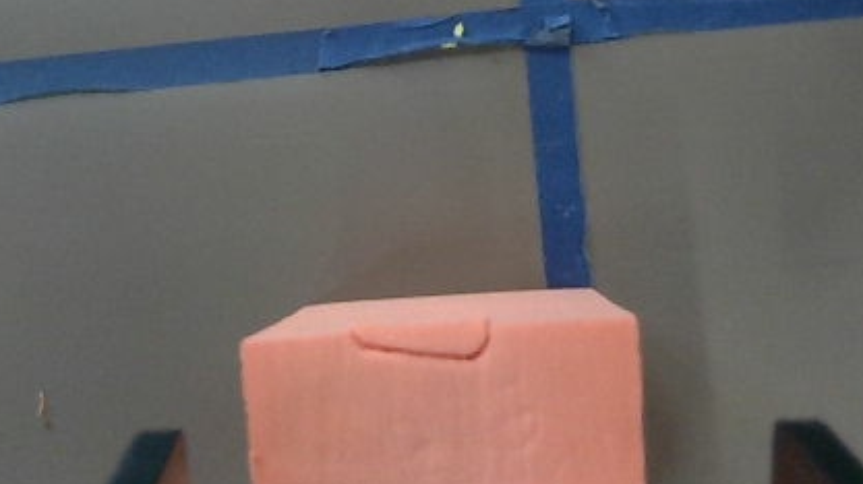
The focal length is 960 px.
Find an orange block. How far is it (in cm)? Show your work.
Position in the image: (445, 441)
Endpoints: (252, 462), (640, 440)
Span in the image = sqrt((640 - 252)**2 + (462 - 440)**2) = 389 px
Physical span ~ 5.8 cm
Depth = focal length * physical span / span in the image = 960 * 5.8 / 389 = 14.3 cm
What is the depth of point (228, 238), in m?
0.210
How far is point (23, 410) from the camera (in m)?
0.210
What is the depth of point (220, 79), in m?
0.214
